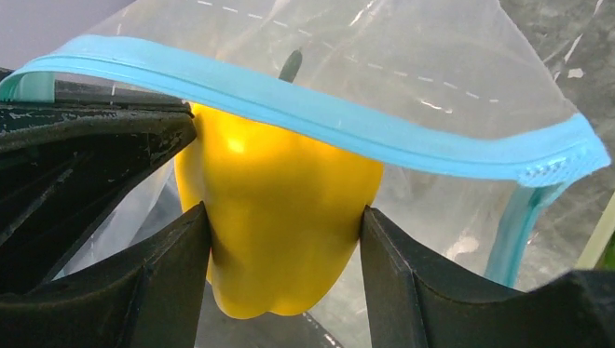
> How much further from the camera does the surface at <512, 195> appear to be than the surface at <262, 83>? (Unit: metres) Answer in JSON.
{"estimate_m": 0.158}
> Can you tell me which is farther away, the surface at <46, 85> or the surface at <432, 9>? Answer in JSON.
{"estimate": "surface at <432, 9>"}
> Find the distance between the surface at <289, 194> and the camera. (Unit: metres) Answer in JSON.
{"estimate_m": 0.126}
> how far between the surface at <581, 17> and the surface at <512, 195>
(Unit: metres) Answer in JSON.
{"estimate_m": 0.115}
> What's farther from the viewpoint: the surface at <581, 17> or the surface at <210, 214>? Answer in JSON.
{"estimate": "surface at <581, 17>"}
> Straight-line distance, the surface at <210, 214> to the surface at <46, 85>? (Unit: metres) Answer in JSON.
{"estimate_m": 0.060}
